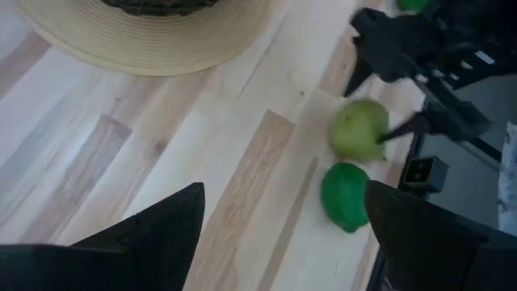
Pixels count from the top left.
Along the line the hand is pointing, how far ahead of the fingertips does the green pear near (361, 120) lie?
0.223 m along the approach axis.
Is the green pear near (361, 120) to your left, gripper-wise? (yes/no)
no
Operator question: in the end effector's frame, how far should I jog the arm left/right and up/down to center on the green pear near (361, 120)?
Go 0.115 m to the right and 0.024 m down.
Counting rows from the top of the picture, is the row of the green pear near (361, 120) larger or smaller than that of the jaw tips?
The row number is smaller for the green pear near (361, 120).
